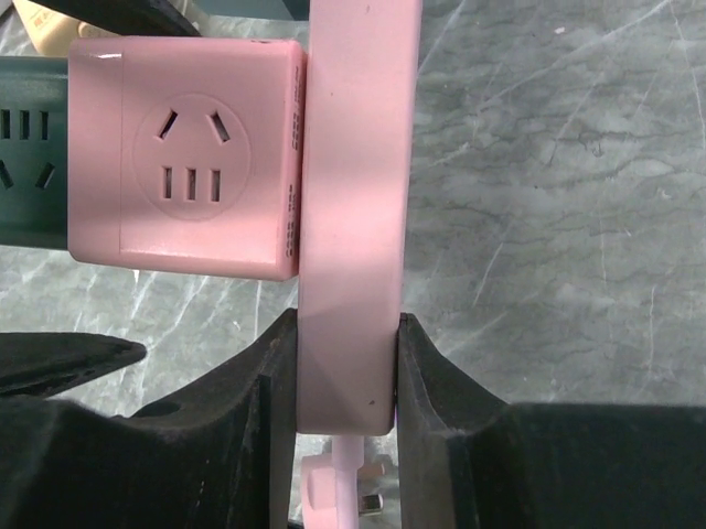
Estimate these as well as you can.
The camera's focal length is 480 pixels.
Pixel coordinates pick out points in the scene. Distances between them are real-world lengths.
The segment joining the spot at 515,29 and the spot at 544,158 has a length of 6.5 centimeters.
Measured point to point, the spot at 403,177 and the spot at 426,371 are 4.9 centimeters apart.
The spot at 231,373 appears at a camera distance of 9.5 centimeters.
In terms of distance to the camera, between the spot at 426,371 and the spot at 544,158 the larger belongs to the spot at 544,158.
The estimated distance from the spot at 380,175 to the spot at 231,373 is 5.8 centimeters.
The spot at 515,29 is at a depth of 22.2 centimeters.
